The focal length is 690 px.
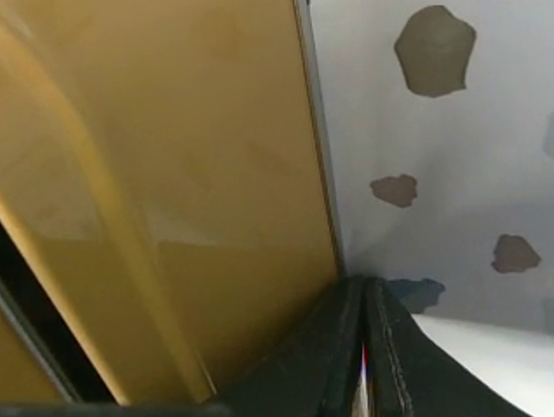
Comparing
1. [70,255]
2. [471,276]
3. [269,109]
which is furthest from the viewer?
[471,276]

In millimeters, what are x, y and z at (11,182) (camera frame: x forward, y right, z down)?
(74, -27, -3)

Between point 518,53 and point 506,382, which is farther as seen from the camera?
point 506,382

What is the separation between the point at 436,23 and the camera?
96 millimetres

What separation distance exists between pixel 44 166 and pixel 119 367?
28mm

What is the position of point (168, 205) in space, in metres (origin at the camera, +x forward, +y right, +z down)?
(0.091, -0.014, 0.000)

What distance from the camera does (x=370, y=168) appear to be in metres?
0.123

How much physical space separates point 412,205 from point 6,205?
0.235ft

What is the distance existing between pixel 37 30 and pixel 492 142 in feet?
0.216

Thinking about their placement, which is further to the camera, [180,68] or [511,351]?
[511,351]

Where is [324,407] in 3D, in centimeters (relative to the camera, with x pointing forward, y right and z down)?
(8.4, 0.6, 2.4)

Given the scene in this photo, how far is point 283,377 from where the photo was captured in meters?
0.090

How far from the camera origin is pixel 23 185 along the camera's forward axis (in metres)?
0.075

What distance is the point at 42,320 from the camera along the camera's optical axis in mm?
85

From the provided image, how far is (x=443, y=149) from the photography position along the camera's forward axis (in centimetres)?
11.0

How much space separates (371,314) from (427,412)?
4.7 cm

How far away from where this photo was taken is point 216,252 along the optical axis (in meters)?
0.101

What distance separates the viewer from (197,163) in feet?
0.310

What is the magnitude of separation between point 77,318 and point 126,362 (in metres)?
0.011

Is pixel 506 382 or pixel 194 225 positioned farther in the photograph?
pixel 506 382

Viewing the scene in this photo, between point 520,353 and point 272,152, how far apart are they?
71 millimetres

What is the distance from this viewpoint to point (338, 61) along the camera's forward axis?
10.9 cm

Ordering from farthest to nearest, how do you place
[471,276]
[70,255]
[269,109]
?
[471,276] > [269,109] > [70,255]
